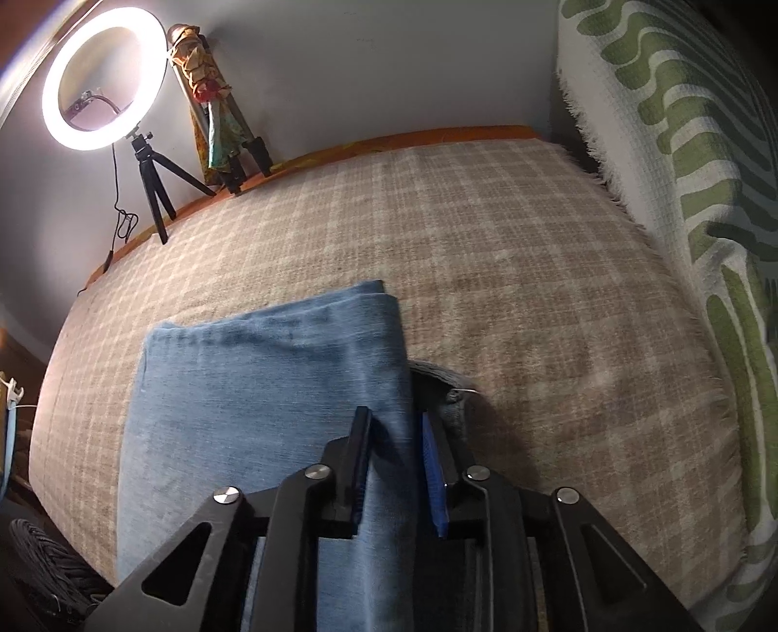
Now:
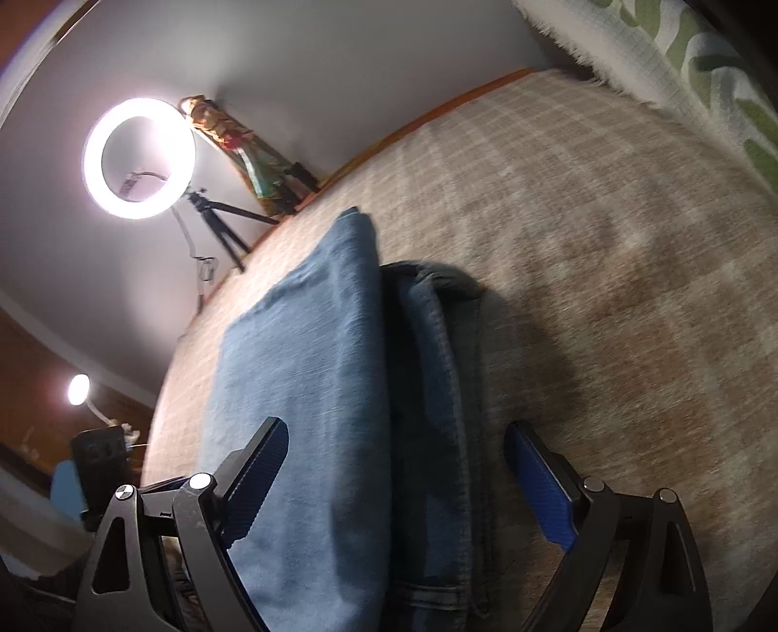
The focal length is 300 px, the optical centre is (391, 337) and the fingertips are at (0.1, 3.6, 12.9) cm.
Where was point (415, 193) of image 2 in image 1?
[397, 236]
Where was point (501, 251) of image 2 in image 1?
[490, 350]
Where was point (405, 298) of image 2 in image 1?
[432, 414]
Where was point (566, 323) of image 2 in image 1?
[539, 440]
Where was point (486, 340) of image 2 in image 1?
[474, 444]
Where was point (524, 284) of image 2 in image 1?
[511, 396]
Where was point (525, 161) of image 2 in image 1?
[522, 251]
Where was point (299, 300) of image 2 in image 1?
[287, 365]
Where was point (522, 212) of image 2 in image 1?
[513, 312]
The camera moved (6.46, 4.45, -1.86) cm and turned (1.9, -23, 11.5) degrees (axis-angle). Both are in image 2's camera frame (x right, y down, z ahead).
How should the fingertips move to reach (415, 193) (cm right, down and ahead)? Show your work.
Match in image 1: (397, 236)
Lens distortion: small
Corrected for the turn = (397, 236) rotated by (-1.9, 23, -11.5) degrees = (502, 228)
Shift in x = 502 - 415 = 87 px
Pixels from centre = 502 - 391 = 111 px
Depth = (focal length · move right - pixels from centre · move ahead) / shift = (300 · 6.46 - 111 · (-1.86)) / 87 = (1938 - (-206.46)) / 87 = 2144.46 / 87 = 24.6 cm
Right of the camera ≈ 2.2 cm
Down from the camera ≈ -12.9 cm
Offset = (right, down, depth) - fingertips = (2.2, -12.9, 24.6) - (0.1, 3.6, 12.9) = (2.1, -16.5, 11.7) cm
Between the fingers? no
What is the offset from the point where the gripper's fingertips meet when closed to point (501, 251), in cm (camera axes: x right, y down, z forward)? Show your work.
Match in image 1: (490, 350)
Lens distortion: small
Corrected for the turn = (490, 350) rotated by (-1.9, 23, -11.5) degrees = (656, 325)
Shift in x = 656 - 501 = 155 px
Pixels from centre = 656 - 391 = 265 px
Depth = (focal length · move right - pixels from centre · move ahead) / shift = (300 · 6.46 - 265 · (-1.86)) / 155 = (1938 - (-492.9)) / 155 = 2430.9 / 155 = 15.7 cm
Right of the camera ≈ 6.2 cm
Down from the camera ≈ -4.9 cm
Offset = (right, down, depth) - fingertips = (6.2, -4.9, 15.7) - (0.1, 3.6, 12.9) = (6.1, -8.5, 2.8) cm
Between the fingers? no
